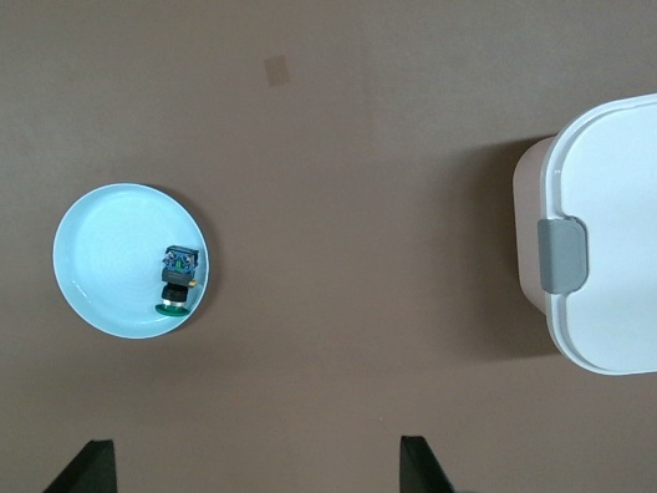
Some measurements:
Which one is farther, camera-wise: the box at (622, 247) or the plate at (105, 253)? the plate
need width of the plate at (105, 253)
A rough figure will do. 7 in
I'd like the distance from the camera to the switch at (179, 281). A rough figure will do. 22 in
